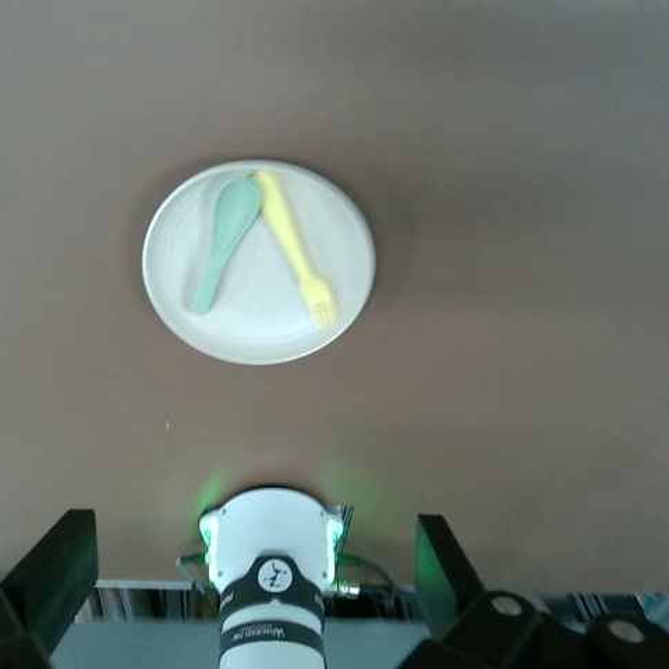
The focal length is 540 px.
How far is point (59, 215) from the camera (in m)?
0.454
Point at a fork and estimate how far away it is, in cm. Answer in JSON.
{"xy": [317, 291], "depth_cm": 49.8}
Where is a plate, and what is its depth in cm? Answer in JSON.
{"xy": [257, 324], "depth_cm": 52.4}
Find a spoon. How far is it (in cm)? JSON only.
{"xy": [239, 202], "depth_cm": 44.2}
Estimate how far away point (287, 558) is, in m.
0.626
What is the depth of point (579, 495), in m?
0.702
